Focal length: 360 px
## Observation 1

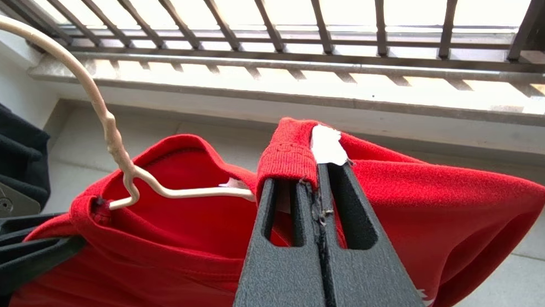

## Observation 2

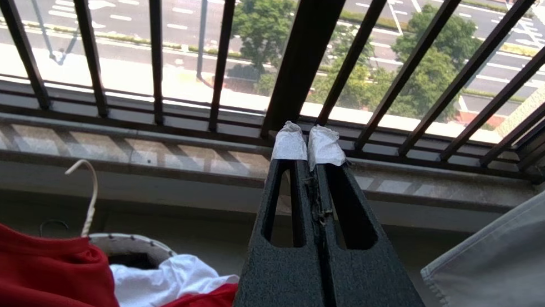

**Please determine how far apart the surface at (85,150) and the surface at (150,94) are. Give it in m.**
Approximately 0.201 meters

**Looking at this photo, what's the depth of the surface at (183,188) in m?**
Approximately 0.996 meters

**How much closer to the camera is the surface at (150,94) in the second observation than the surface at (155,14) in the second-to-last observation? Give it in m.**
0.162 meters

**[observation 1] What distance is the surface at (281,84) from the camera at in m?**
Approximately 0.950 meters

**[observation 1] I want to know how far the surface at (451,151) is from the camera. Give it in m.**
Approximately 1.005 meters

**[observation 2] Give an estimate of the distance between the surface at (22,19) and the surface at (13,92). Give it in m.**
Approximately 0.212 meters

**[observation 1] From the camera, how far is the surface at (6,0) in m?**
Approximately 1.141 meters

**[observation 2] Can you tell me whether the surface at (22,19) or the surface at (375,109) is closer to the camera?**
The surface at (22,19)

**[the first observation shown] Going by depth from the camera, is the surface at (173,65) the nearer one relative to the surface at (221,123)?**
Yes

